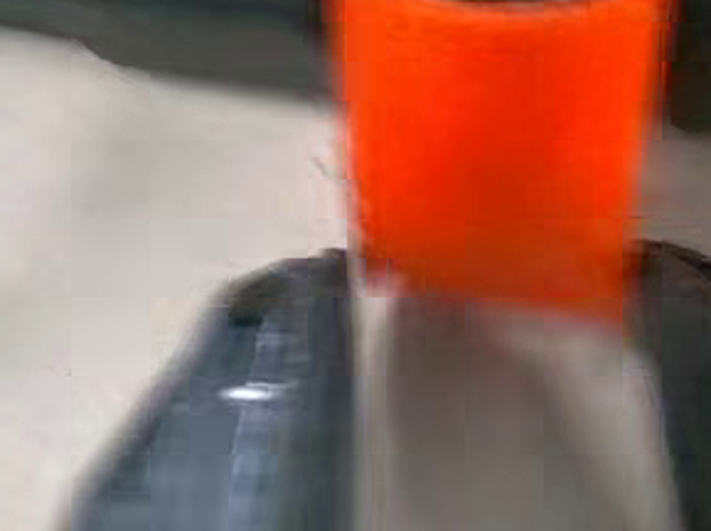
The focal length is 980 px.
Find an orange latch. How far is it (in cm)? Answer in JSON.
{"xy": [498, 94], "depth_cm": 7.9}
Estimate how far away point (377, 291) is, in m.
0.115
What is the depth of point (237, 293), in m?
0.086
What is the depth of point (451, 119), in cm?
8.1
